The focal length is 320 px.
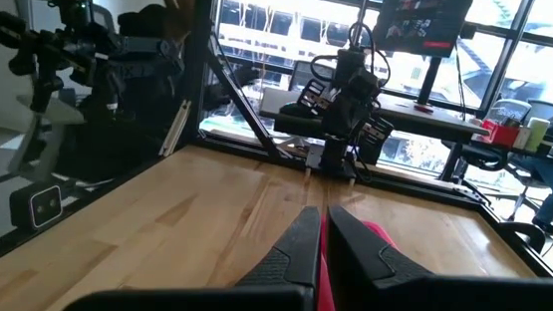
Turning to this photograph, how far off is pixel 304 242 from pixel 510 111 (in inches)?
130.35

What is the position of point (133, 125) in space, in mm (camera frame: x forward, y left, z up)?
(843, 367, 77)

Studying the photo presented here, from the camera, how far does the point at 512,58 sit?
2.80 metres

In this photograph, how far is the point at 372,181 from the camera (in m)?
0.76

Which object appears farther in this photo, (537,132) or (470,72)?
(470,72)

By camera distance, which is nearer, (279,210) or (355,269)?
(355,269)

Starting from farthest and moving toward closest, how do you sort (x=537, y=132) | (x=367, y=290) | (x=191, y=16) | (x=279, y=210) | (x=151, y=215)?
1. (x=537, y=132)
2. (x=191, y=16)
3. (x=279, y=210)
4. (x=151, y=215)
5. (x=367, y=290)

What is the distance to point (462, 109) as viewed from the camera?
2.79 m

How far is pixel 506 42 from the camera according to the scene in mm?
2764

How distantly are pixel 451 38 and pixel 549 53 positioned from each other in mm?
2495

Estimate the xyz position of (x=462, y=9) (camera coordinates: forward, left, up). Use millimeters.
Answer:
(1053, -618, 484)

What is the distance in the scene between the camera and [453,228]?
62.4cm

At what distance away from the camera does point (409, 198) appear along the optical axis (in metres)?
0.73

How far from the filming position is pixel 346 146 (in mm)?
768

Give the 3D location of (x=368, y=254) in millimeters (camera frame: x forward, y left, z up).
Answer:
(68, -20, -21)

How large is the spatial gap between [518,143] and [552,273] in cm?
201.6

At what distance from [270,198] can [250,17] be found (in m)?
2.70

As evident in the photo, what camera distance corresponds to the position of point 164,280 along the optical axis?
1.199ft

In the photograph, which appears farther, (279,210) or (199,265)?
(279,210)

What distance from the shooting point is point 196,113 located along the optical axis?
0.78 m

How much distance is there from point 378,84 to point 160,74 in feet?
1.68

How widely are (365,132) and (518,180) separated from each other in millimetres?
2950

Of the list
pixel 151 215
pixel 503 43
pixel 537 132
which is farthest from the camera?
pixel 503 43
